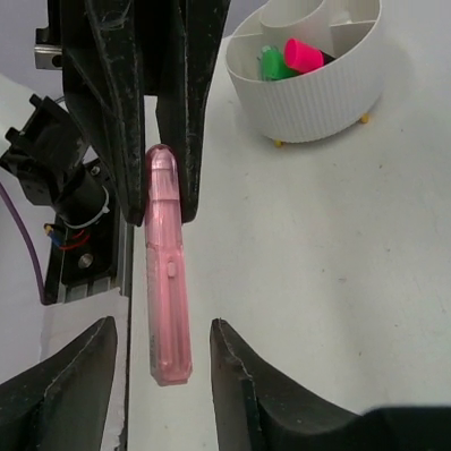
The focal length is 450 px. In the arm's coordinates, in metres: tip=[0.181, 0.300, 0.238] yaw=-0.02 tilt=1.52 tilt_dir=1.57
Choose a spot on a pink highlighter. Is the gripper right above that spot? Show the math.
Pink highlighter: pixel (170, 337)
Spot straight below the gripper: (162, 327)
Offset right in the image: about 0.002 m
Offset up in the image: about -0.003 m
Image right, in the arm's axes = (cos(yaw), sin(yaw)) = (cos(-0.02), sin(-0.02)) = (1.000, -0.020)
Image up, in the arm's axes = (-sin(yaw), cos(yaw)) = (0.020, 1.000)
Move = offset right * image right + offset up * image up = 0.002 * (1.000, -0.020) + (-0.003) * (0.020, 1.000) = (0.002, -0.003) m
New position = tip + move = (0.181, 0.300) + (0.002, -0.003) = (0.183, 0.297) m
Distance to move = sqrt(0.002^2 + (-0.003)^2) = 0.004 m
Lined up (within 0.02 m)? 0.004 < 0.02, so yes
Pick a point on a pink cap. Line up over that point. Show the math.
Pink cap: pixel (303, 57)
Spot straight below the gripper: (162, 327)
Offset right in the image: about 0.075 m
Offset up in the image: about 0.295 m
Image right, in the arm's axes = (cos(yaw), sin(yaw)) = (cos(-0.02), sin(-0.02)) = (1.000, -0.020)
Image up, in the arm's axes = (-sin(yaw), cos(yaw)) = (0.020, 1.000)
Move = offset right * image right + offset up * image up = 0.075 * (1.000, -0.020) + 0.295 * (0.020, 1.000) = (0.081, 0.293) m
New position = tip + move = (0.181, 0.300) + (0.081, 0.293) = (0.262, 0.593) m
Distance to move = sqrt(0.081^2 + 0.293^2) = 0.304 m
Lined up already (within 0.02 m)? 0.304 >= 0.02, so no
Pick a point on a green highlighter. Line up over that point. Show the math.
Green highlighter: pixel (273, 67)
Spot straight below the gripper: (162, 327)
Offset right in the image: about 0.050 m
Offset up in the image: about 0.301 m
Image right, in the arm's axes = (cos(yaw), sin(yaw)) = (cos(-0.02), sin(-0.02)) = (1.000, -0.020)
Image up, in the arm's axes = (-sin(yaw), cos(yaw)) = (0.020, 1.000)
Move = offset right * image right + offset up * image up = 0.050 * (1.000, -0.020) + 0.301 * (0.020, 1.000) = (0.056, 0.300) m
New position = tip + move = (0.181, 0.300) + (0.056, 0.300) = (0.237, 0.600) m
Distance to move = sqrt(0.056^2 + 0.300^2) = 0.305 m
Lined up already (within 0.02 m)? 0.305 >= 0.02, so no
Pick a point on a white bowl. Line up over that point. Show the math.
White bowl: pixel (311, 107)
Spot straight below the gripper: (162, 327)
Offset right in the image: about 0.073 m
Offset up in the image: about 0.294 m
Image right, in the arm's axes = (cos(yaw), sin(yaw)) = (cos(-0.02), sin(-0.02)) = (1.000, -0.020)
Image up, in the arm's axes = (-sin(yaw), cos(yaw)) = (0.020, 1.000)
Move = offset right * image right + offset up * image up = 0.073 * (1.000, -0.020) + 0.294 * (0.020, 1.000) = (0.079, 0.293) m
New position = tip + move = (0.181, 0.300) + (0.079, 0.293) = (0.260, 0.593) m
Distance to move = sqrt(0.079^2 + 0.293^2) = 0.303 m
Lined up already (within 0.02 m)? 0.303 >= 0.02, so no
